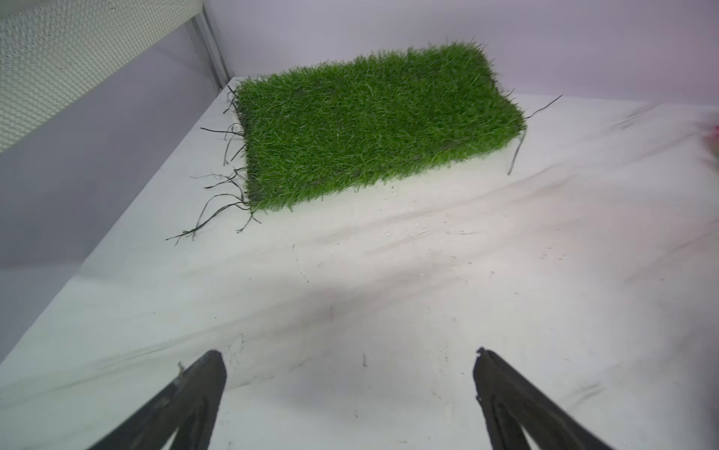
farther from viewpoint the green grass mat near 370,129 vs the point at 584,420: The green grass mat near 370,129
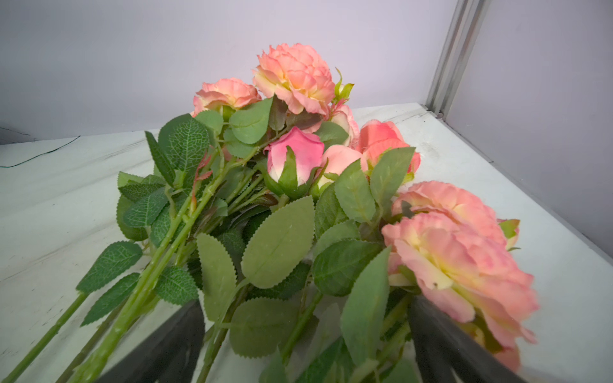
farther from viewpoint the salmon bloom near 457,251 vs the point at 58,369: The point at 58,369
